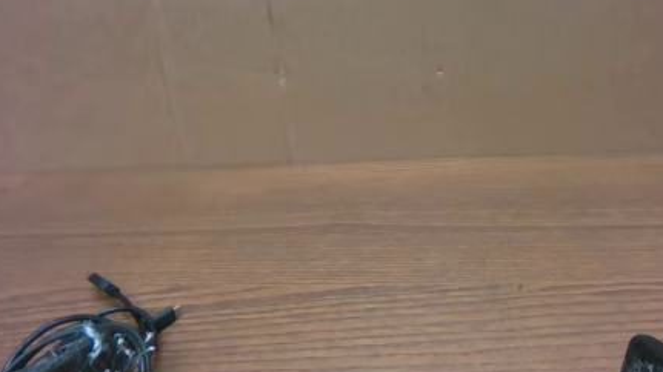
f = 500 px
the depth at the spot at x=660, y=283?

36.6 centimetres

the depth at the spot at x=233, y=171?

66.6 centimetres

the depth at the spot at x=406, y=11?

55.7 centimetres

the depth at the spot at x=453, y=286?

39.9 centimetres

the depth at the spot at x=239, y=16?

59.4 centimetres

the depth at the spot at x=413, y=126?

61.5 centimetres

